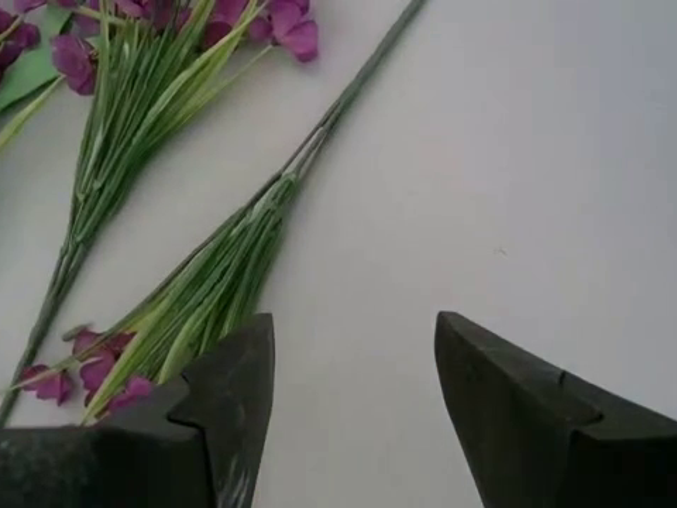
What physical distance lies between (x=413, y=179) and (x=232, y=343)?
0.16 metres

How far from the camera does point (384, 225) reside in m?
0.22

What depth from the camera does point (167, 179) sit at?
0.24 meters

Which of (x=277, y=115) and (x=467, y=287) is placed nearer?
(x=467, y=287)

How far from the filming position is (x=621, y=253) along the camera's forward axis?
202 mm

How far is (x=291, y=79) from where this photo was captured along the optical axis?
23.8cm

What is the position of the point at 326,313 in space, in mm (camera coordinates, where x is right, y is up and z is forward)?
(-6, -29, 218)

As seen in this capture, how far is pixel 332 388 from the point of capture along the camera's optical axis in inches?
8.37

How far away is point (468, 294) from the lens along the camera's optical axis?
0.21 m

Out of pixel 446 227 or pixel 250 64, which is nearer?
pixel 446 227

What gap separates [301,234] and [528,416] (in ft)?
0.55

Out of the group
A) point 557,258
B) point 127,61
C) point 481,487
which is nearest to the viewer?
point 481,487

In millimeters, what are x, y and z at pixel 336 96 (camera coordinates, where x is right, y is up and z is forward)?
(-1, 80, 233)

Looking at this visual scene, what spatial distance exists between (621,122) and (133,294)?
25.0 cm

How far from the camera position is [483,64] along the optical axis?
22.4 centimetres

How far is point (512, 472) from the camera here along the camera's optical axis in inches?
2.89

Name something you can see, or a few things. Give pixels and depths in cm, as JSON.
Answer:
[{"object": "purple sprigs", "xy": [210, 288], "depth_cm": 21.0}]
